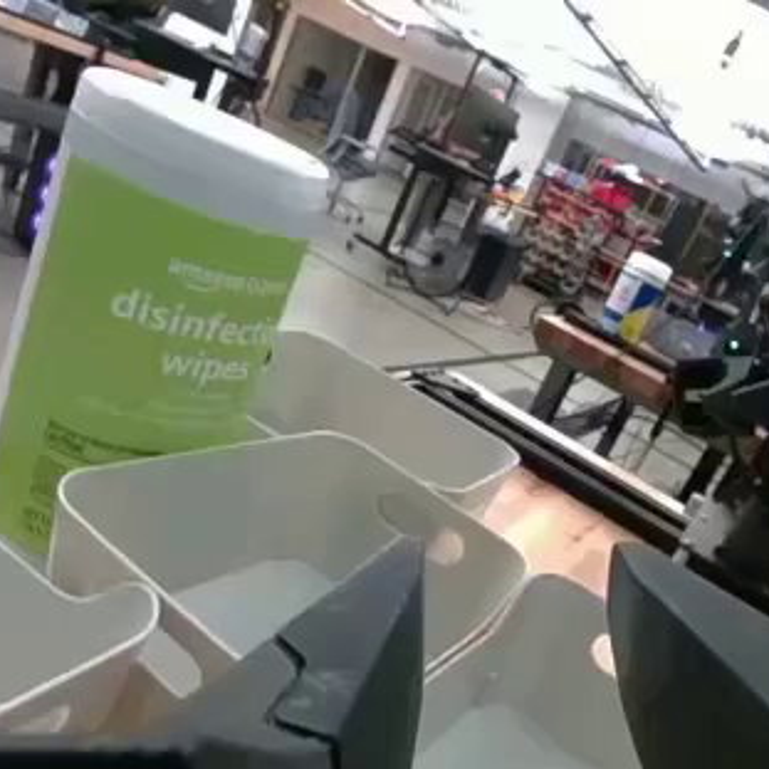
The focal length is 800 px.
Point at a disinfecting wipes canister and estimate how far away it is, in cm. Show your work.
Pixel: (184, 208)
Opposite edges: (23, 296), (259, 369)
Size in the image = √((259 - 23)² + (369 - 296)²) = 247 px
Physical size ≈ 9.8 cm
Depth = focal length · physical size / size in the image = 800 · 9.8 / 247 = 31.7 cm
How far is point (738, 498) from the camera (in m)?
0.770
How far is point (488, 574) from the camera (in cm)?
41.0
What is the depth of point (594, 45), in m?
4.758
